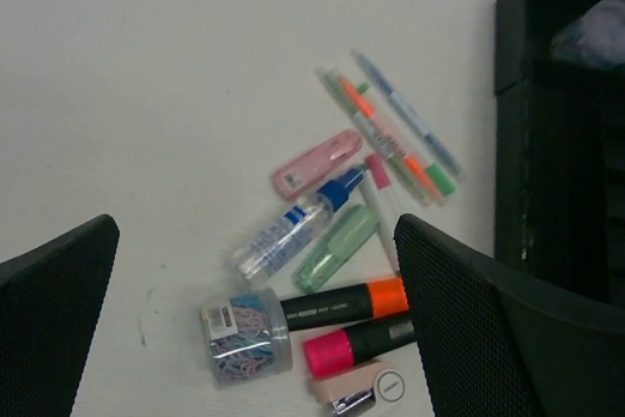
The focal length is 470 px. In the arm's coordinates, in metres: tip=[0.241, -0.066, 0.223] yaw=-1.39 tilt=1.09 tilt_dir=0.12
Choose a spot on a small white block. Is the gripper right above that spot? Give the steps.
Small white block: at (365, 398)
Going straight down, the gripper lands at: (225, 272)
Offset right in the image: about 0.103 m
Offset up in the image: about -0.090 m
Image right, in the arm's axes = (cos(yaw), sin(yaw)) = (cos(-1.39), sin(-1.39)) = (0.180, -0.984)
Image up, in the arm's axes = (-sin(yaw), cos(yaw)) = (0.984, 0.180)
Move = offset right * image right + offset up * image up = 0.103 * (0.180, -0.984) + (-0.090) * (0.984, 0.180) = (-0.070, -0.118) m
Goal = tip + move = (0.241, -0.066) + (-0.070, -0.118) = (0.171, -0.184) m
Distance to move = sqrt((-0.070)^2 + (-0.118)^2) = 0.137 m
Lined up (within 0.02 m)? 0.137 >= 0.02, so no
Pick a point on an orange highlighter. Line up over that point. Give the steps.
Orange highlighter: at (347, 303)
Going straight down, the gripper lands at: (225, 272)
Offset right in the image: about 0.094 m
Offset up in the image: about -0.023 m
Image right, in the arm's axes = (cos(yaw), sin(yaw)) = (cos(-1.39), sin(-1.39)) = (0.180, -0.984)
Image up, in the arm's axes = (-sin(yaw), cos(yaw)) = (0.984, 0.180)
Move = offset right * image right + offset up * image up = 0.094 * (0.180, -0.984) + (-0.023) * (0.984, 0.180) = (-0.006, -0.097) m
Goal = tip + move = (0.241, -0.066) + (-0.006, -0.097) = (0.235, -0.163) m
Distance to move = sqrt((-0.006)^2 + (-0.097)^2) = 0.097 m
Already lined up (within 0.02 m)? 0.097 >= 0.02, so no
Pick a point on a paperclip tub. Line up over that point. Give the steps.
Paperclip tub: at (244, 334)
Going straight down, the gripper lands at: (225, 272)
Offset right in the image: about 0.012 m
Offset up in the image: about -0.042 m
Image right, in the arm's axes = (cos(yaw), sin(yaw)) = (cos(-1.39), sin(-1.39)) = (0.180, -0.984)
Image up, in the arm's axes = (-sin(yaw), cos(yaw)) = (0.984, 0.180)
Move = offset right * image right + offset up * image up = 0.012 * (0.180, -0.984) + (-0.042) * (0.984, 0.180) = (-0.039, -0.019) m
Goal = tip + move = (0.241, -0.066) + (-0.039, -0.019) = (0.202, -0.085) m
Distance to move = sqrt((-0.039)^2 + (-0.019)^2) = 0.043 m
Already lined up (within 0.02 m)? 0.043 >= 0.02, so no
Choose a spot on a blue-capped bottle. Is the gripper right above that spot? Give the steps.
Blue-capped bottle: at (286, 230)
Going straight down, the gripper lands at: (225, 272)
Offset right in the image: about 0.043 m
Offset up in the image: about 0.030 m
Image right, in the arm's axes = (cos(yaw), sin(yaw)) = (cos(-1.39), sin(-1.39)) = (0.180, -0.984)
Image up, in the arm's axes = (-sin(yaw), cos(yaw)) = (0.984, 0.180)
Move = offset right * image right + offset up * image up = 0.043 * (0.180, -0.984) + 0.030 * (0.984, 0.180) = (0.037, -0.037) m
Goal = tip + move = (0.241, -0.066) + (0.037, -0.037) = (0.278, -0.103) m
Distance to move = sqrt(0.037^2 + (-0.037)^2) = 0.052 m
Lined up (within 0.02 m)? 0.052 >= 0.02, so no
